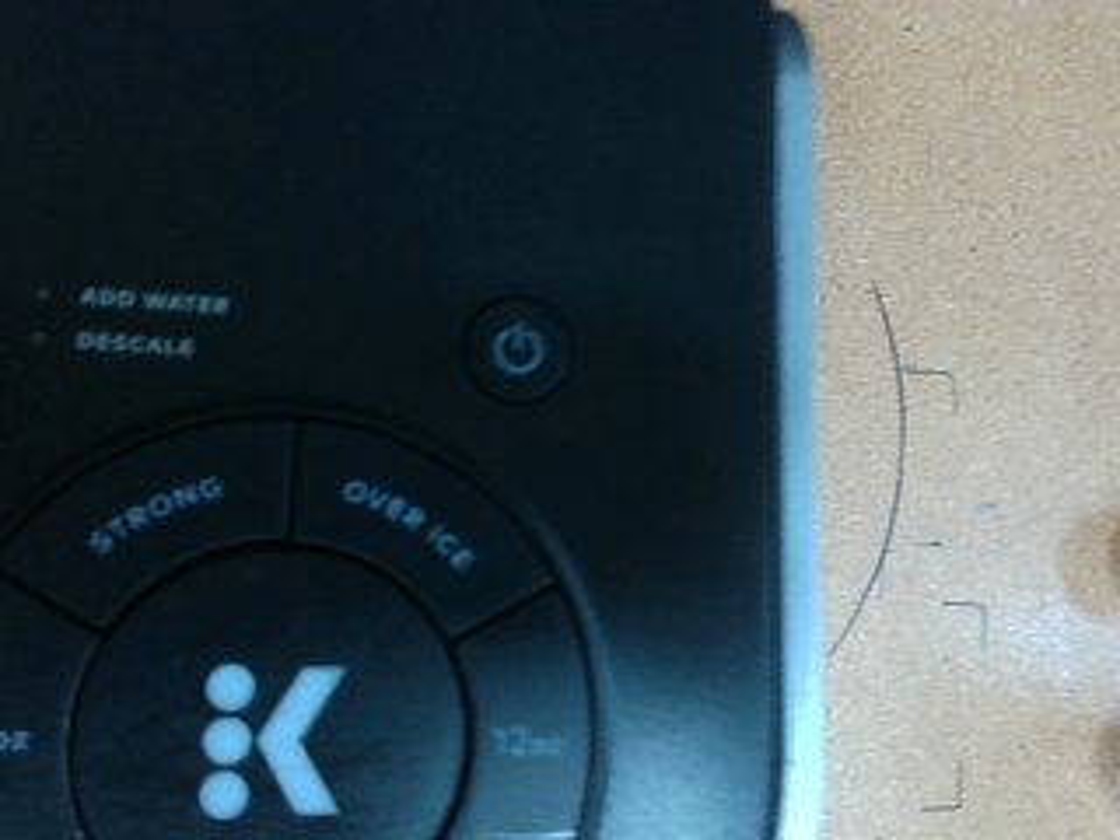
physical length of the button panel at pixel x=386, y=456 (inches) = 1.1
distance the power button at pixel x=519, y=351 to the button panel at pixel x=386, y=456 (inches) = 0.7
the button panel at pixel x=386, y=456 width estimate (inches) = 0.5
